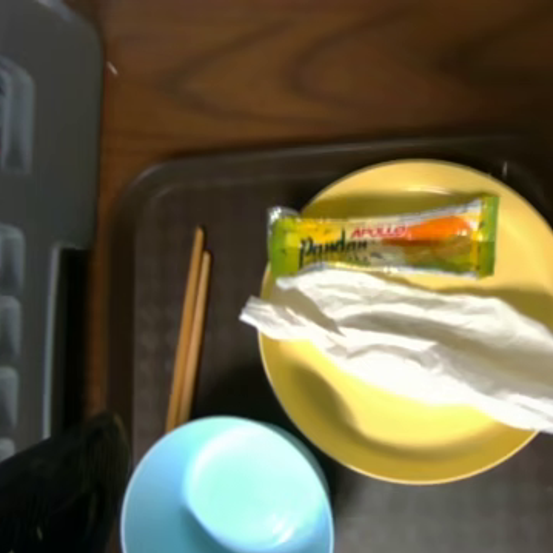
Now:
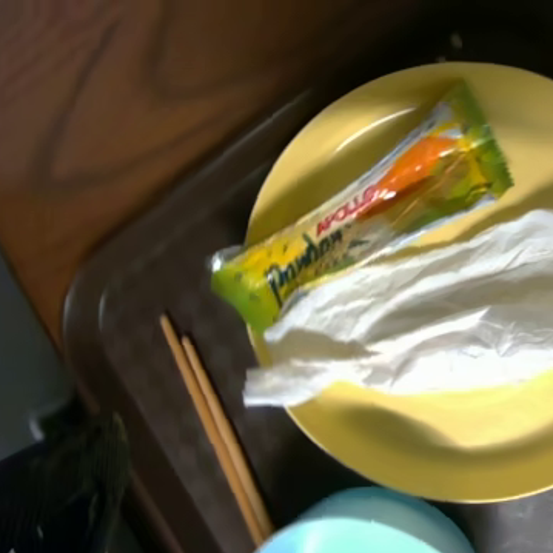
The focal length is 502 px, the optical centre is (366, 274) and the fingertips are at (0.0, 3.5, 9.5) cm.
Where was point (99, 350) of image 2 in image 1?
[131, 229]
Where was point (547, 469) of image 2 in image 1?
[414, 471]
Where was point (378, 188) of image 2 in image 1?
[406, 230]
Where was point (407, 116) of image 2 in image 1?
[449, 196]
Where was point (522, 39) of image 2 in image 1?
[544, 192]
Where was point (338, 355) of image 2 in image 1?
[318, 321]
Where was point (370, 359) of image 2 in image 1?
[337, 337]
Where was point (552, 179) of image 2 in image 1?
[516, 285]
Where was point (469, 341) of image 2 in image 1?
[412, 357]
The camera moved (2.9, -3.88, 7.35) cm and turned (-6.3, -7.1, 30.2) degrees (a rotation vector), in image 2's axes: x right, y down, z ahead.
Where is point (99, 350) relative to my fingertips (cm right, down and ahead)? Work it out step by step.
Same point in image 1: (131, 229)
Lens distortion: small
With the camera's turn undone = (131, 229) rotated by (6.3, 7.1, -30.2) degrees = (195, 283)
Disparity in x = 195 - 99 = 96 px
Pixels from centre = 195 - 366 = -171 px
Depth = (focal length * move right - pixels from centre * move ahead) / disparity = (502 * 2.9 - (-171) * 7.35) / 96 = (1455.8 - (-1256.85)) / 96 = 2712.65 / 96 = 28.3 cm
Right of the camera = (x - centre x) * depth / focal length = (99 - 366) * 28.3 / 502 = -15.1 cm
Down from the camera = (y - centre y) * depth / focal length = (350 - 274) * 28.3 / 502 = 4.3 cm
Offset = (right, down, depth) - fingertips = (-15.1, 4.3, 28.3) - (0.0, 3.5, 9.5) = (-15.1, 0.8, 18.8) cm
If I closed now, would that point be between the fingertips? no
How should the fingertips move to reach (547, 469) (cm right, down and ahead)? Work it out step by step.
Same point in image 1: (414, 471)
Lens distortion: small
With the camera's turn undone = (414, 471) rotated by (6.3, 7.1, -30.2) degrees = (552, 351)
Disparity in y = 351 - 469 = -118 px
Pixels from centre = 351 - 274 = 77 px
Depth = (focal length * move down - pixels from centre * move ahead) / disparity = (502 * (-3.88) - 77 * 7.35) / (-118) = (-1947.76 - 565.95) / (-118) = -2513.71 / (-118) = 21.3 cm
Right of the camera = (x - centre x) * depth / focal length = (547 - 366) * 21.3 / 502 = 7.7 cm
Down from the camera = (y - centre y) * depth / focal length = (469 - 274) * 21.3 / 502 = 8.3 cm
Offset = (right, down, depth) - fingertips = (7.7, 8.3, 21.3) - (0.0, 3.5, 9.5) = (7.7, 4.8, 11.8) cm
If I closed now, would that point be between the fingertips? no
